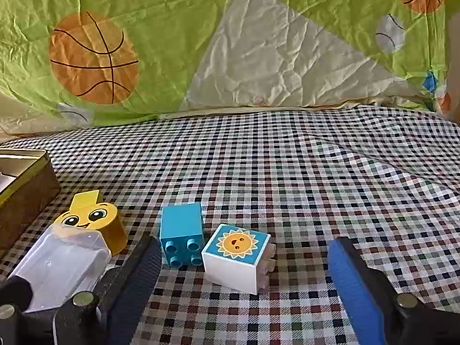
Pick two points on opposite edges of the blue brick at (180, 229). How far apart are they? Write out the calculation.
Real size ≈ 4.9 cm
Endpoints: (178, 205), (185, 268)
Size in the image = √((185 - 178)² + (268 - 205)²) = 63 px
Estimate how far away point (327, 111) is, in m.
0.456
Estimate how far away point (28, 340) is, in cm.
5.4
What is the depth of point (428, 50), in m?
0.410
